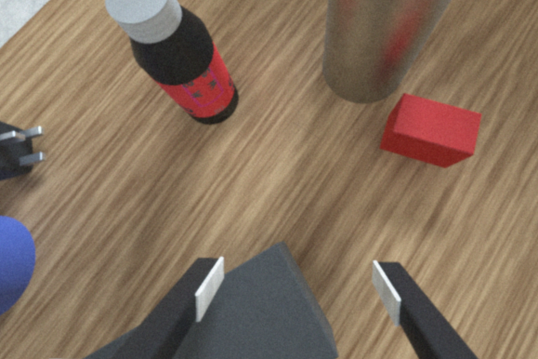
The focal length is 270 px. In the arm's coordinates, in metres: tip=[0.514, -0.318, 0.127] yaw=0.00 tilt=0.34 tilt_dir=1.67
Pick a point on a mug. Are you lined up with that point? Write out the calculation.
Mug: at (386, 12)
Where the gripper would land: (300, 258)
Gap right in the image: about 0.042 m
Gap up in the image: about 0.119 m
Image right, in the arm's axes = (cos(yaw), sin(yaw)) = (cos(0.00), sin(0.00)) = (1.000, 0.000)
Image up, in the arm's axes = (-sin(yaw), cos(yaw)) = (0.000, 1.000)
Move = gap right * image right + gap up * image up = 0.042 * (1.000, 0.000) + 0.119 * (0.000, 1.000) = (0.042, 0.119) m
Goal = tip + move = (0.514, -0.318) + (0.042, 0.119) = (0.556, -0.199) m
Length of the move = sqrt(0.042^2 + 0.119^2) = 0.126 m
Lined up (within 0.02 m)? 0.126 >= 0.02, so no
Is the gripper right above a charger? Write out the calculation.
Charger: at (18, 152)
Where the gripper would land: (300, 258)
Gap right in the image: about -0.215 m
Gap up in the image: about 0.073 m
Image right, in the arm's axes = (cos(yaw), sin(yaw)) = (cos(0.00), sin(0.00)) = (1.000, 0.000)
Image up, in the arm's axes = (-sin(yaw), cos(yaw)) = (0.000, 1.000)
Move = gap right * image right + gap up * image up = -0.215 * (1.000, 0.000) + 0.073 * (0.000, 1.000) = (-0.215, 0.073) m
Goal = tip + move = (0.514, -0.318) + (-0.215, 0.073) = (0.299, -0.245) m
Length of the move = sqrt((-0.215)^2 + 0.073^2) = 0.227 m
Lined up (within 0.02 m)? 0.227 >= 0.02, so no
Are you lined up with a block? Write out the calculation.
Block: at (430, 131)
Where the gripper would land: (300, 258)
Gap right in the image: about 0.082 m
Gap up in the image: about 0.081 m
Image right, in the arm's axes = (cos(yaw), sin(yaw)) = (cos(0.00), sin(0.00)) = (1.000, 0.000)
Image up, in the arm's axes = (-sin(yaw), cos(yaw)) = (0.000, 1.000)
Move = gap right * image right + gap up * image up = 0.082 * (1.000, 0.000) + 0.081 * (0.000, 1.000) = (0.082, 0.081) m
Goal = tip + move = (0.514, -0.318) + (0.082, 0.081) = (0.596, -0.237) m
Length of the move = sqrt(0.082^2 + 0.081^2) = 0.115 m
Lined up (within 0.02 m)? 0.115 >= 0.02, so no
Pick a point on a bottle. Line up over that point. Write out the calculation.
Bottle: at (173, 46)
Where the gripper would land: (300, 258)
Gap right in the image: about -0.064 m
Gap up in the image: about 0.110 m
Image right, in the arm's axes = (cos(yaw), sin(yaw)) = (cos(0.00), sin(0.00)) = (1.000, 0.000)
Image up, in the arm's axes = (-sin(yaw), cos(yaw)) = (0.000, 1.000)
Move = gap right * image right + gap up * image up = -0.064 * (1.000, 0.000) + 0.110 * (0.000, 1.000) = (-0.064, 0.110) m
Goal = tip + move = (0.514, -0.318) + (-0.064, 0.110) = (0.450, -0.208) m
Length of the move = sqrt((-0.064)^2 + 0.110^2) = 0.127 m
Lined up before the move (within 0.02 m)? 0.127 >= 0.02, so no
